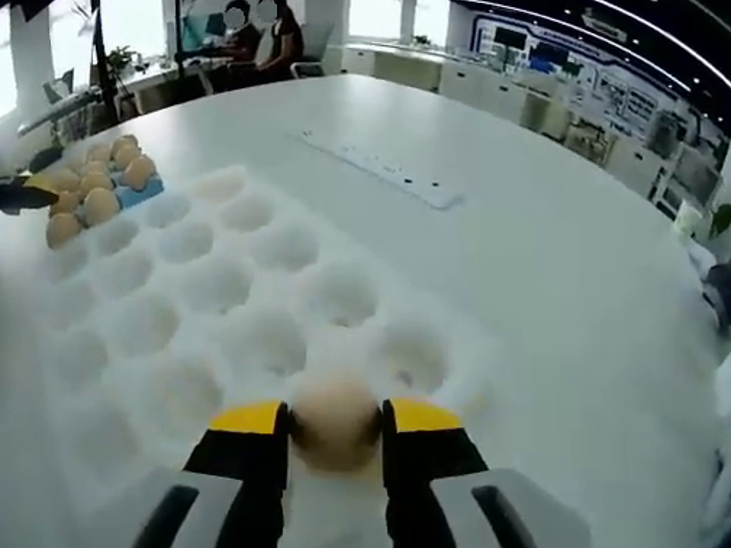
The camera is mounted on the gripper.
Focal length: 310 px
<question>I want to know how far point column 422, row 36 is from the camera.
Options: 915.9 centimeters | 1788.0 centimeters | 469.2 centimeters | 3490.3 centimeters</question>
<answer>469.2 centimeters</answer>
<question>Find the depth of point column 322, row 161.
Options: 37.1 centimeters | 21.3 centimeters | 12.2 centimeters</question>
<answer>37.1 centimeters</answer>
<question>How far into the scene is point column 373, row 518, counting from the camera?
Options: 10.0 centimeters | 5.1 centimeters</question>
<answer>10.0 centimeters</answer>
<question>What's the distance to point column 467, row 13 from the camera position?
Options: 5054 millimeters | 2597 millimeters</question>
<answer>5054 millimeters</answer>
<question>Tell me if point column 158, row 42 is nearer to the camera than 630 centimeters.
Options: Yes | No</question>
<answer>Yes</answer>
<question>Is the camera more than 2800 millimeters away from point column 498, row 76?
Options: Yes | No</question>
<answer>No</answer>
